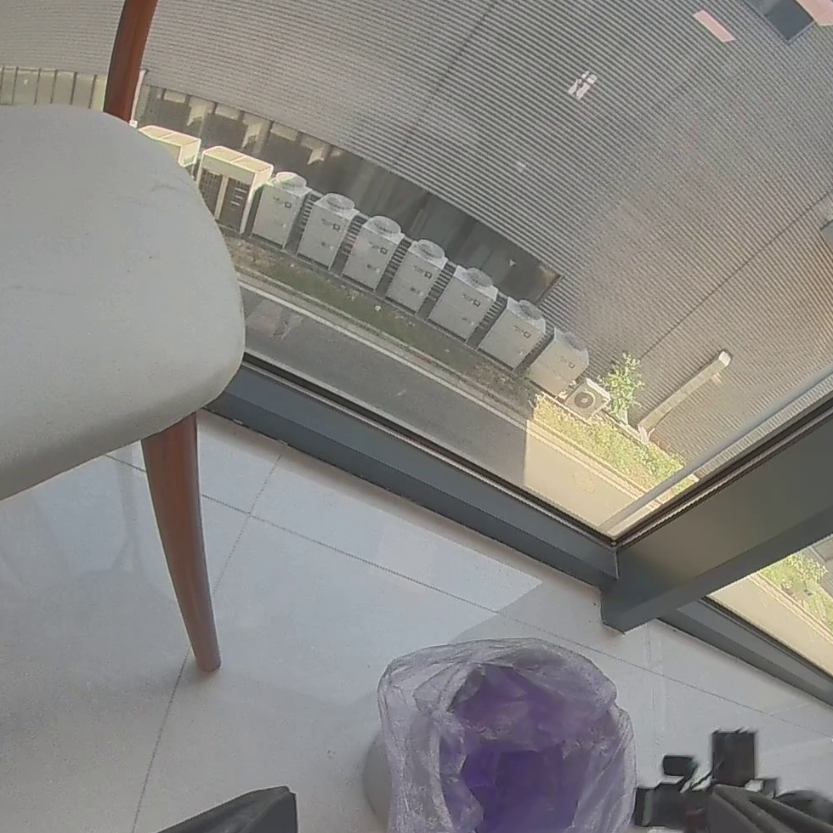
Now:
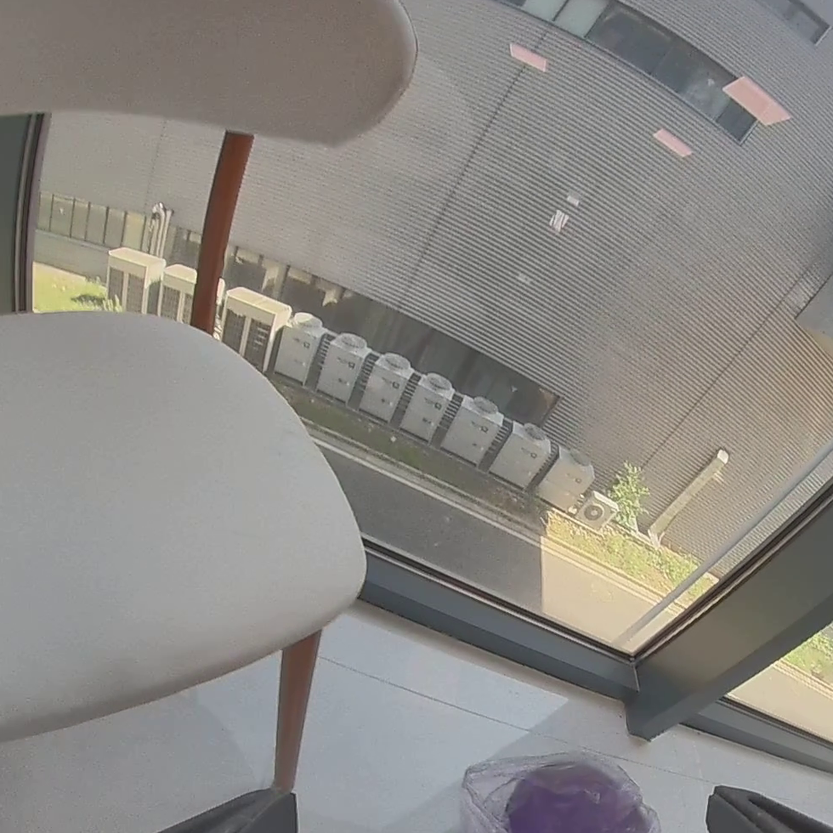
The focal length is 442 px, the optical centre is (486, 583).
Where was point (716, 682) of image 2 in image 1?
[696, 582]
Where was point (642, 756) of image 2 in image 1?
[614, 648]
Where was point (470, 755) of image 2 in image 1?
[425, 635]
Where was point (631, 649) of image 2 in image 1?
[612, 534]
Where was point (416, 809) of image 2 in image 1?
[359, 694]
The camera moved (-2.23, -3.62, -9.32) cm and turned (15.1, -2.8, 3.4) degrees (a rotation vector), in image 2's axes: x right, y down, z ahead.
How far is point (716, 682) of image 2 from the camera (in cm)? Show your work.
In image 1: (696, 582)
Lens distortion: too large to triangulate
Estimated depth: about 72.4 cm
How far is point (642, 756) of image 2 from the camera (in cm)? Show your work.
In image 1: (614, 648)
Lens distortion: too large to triangulate
Estimated depth: about 85.2 cm
